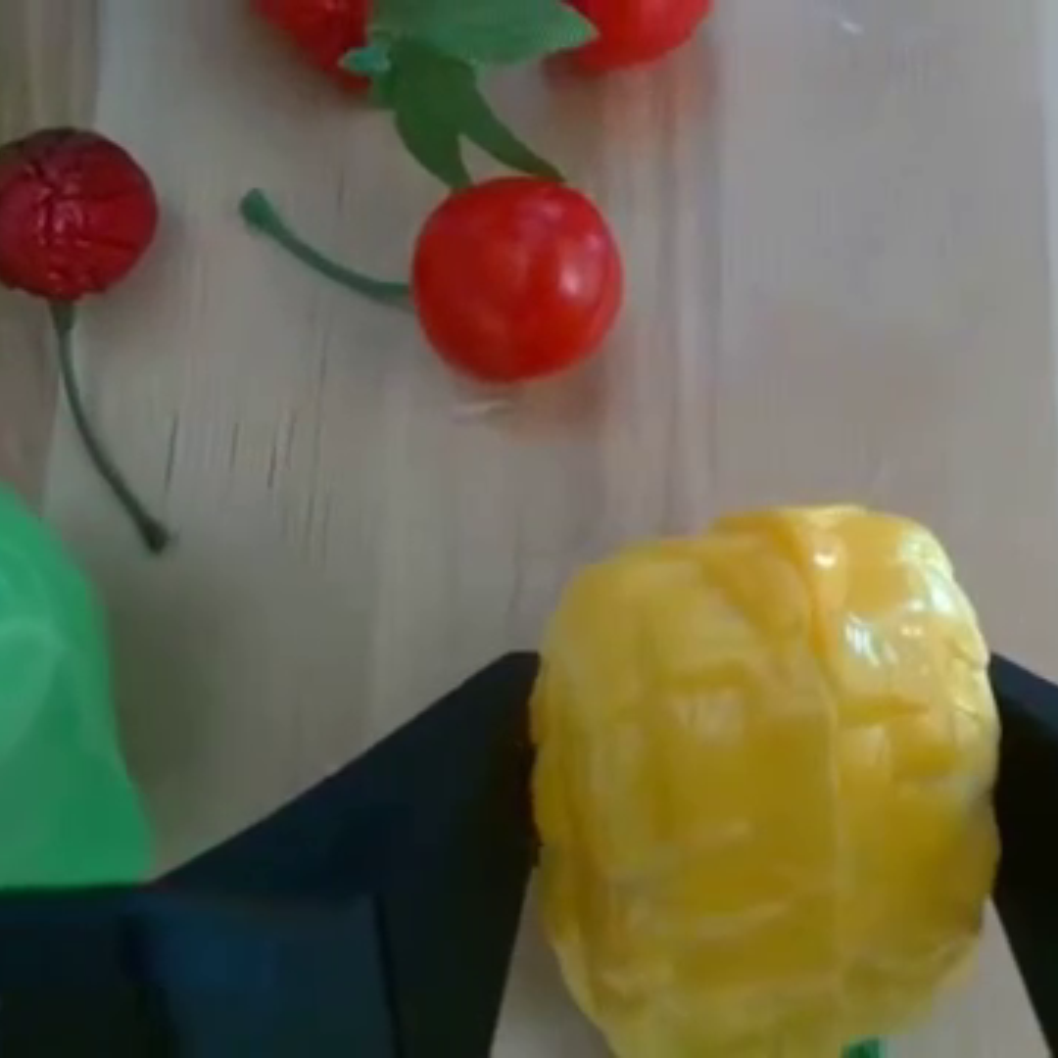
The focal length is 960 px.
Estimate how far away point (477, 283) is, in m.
0.11
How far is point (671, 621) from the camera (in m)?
0.08
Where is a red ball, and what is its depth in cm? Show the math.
Location: (66, 189)
Edges: (66, 130), (66, 301)
Size in the image = 301 - 130 = 171 px
True size ~ 2.1 cm
Distance from the camera = focal length * true size / size in the image = 960 * 2.1 / 171 = 11.8 cm
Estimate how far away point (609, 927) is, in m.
0.08
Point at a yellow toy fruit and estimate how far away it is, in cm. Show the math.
Location: (762, 706)
Edges: (536, 783), (991, 783)
Size in the image = 991 - 536 = 455 px
True size ~ 4.1 cm
Distance from the camera = focal length * true size / size in the image = 960 * 4.1 / 455 = 8.7 cm
